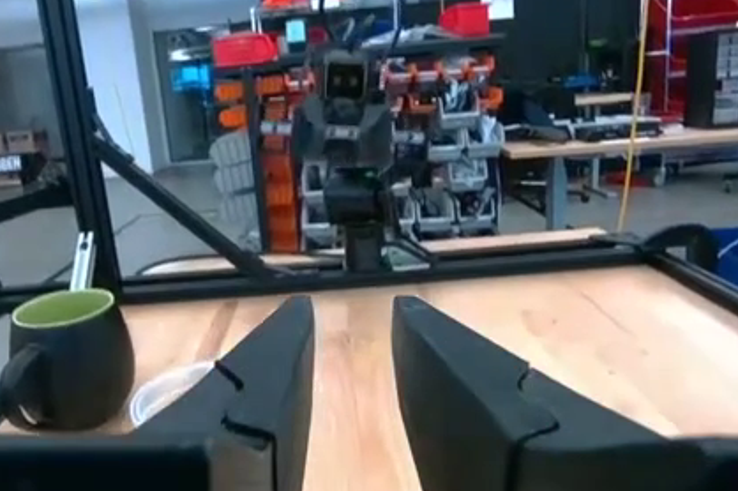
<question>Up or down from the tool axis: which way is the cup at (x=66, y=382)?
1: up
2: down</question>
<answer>2: down</answer>
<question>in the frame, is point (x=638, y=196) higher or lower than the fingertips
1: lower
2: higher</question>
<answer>2: higher</answer>
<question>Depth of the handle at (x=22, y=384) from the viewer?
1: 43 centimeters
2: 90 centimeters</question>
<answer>1: 43 centimeters</answer>
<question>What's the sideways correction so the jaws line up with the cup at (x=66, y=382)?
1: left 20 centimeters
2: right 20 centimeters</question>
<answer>1: left 20 centimeters</answer>
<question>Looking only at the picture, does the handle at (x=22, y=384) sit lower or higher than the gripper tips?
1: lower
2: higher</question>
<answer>1: lower</answer>
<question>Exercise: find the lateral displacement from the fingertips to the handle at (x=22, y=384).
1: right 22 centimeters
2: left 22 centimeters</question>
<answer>2: left 22 centimeters</answer>
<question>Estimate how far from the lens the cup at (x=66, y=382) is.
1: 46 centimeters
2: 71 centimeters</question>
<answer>1: 46 centimeters</answer>
